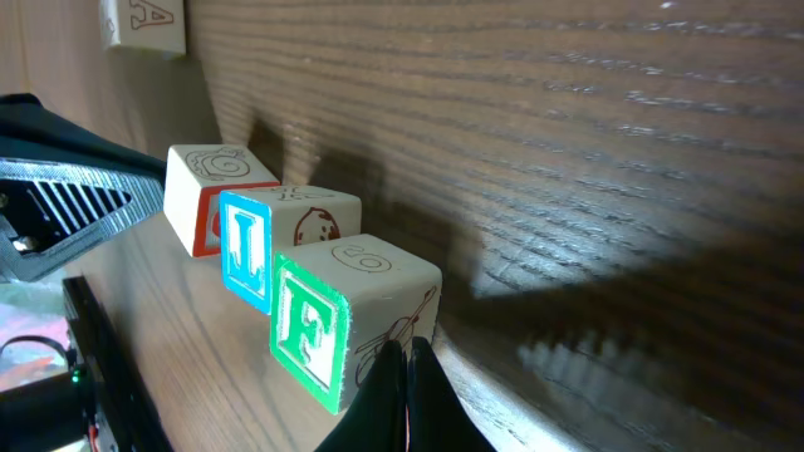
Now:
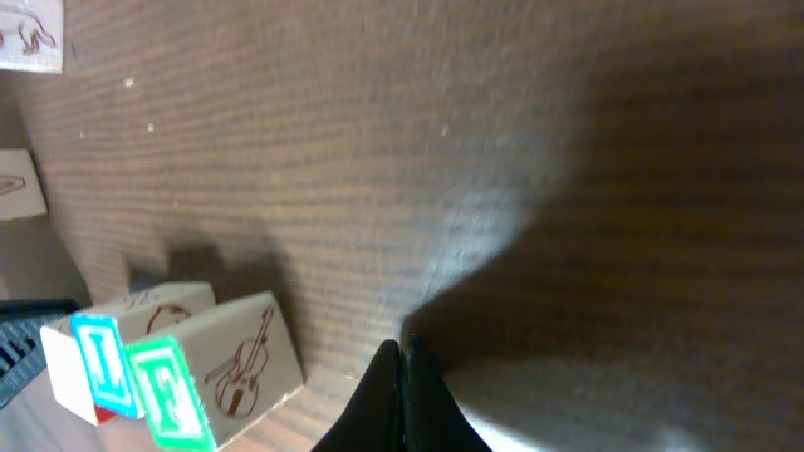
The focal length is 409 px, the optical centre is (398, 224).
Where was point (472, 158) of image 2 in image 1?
[692, 46]
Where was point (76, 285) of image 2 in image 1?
[195, 130]
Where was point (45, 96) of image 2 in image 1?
out of view
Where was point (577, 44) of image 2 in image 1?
out of view
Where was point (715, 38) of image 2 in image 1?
out of view
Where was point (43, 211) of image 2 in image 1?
[183, 52]
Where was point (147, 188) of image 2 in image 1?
[284, 40]
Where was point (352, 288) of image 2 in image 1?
[474, 181]
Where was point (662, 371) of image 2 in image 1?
out of view
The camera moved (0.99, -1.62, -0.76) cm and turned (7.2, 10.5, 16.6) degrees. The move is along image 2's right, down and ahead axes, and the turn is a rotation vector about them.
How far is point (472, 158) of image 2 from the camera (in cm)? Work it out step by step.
Same point in image 1: (692, 46)
Lens distortion: small
Corrected for the turn = (692, 46) rotated by (-7.2, -10.5, -16.6) degrees = (535, 62)
Parallax in y = 62 - 158 = -96 px
Pixels from centre = 62 - 224 = -162 px
Depth = (focal length * move down - pixels from centre * move ahead) / parallax = (409 * (-1.62) - (-162) * (-0.76)) / (-96) = (-662.58 - 123.12) / (-96) = -785.7 / (-96) = 8.2 cm
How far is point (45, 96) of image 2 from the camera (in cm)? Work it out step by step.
Same point in image 1: out of view, so can't triangulate
Estimated depth: about 16.9 cm
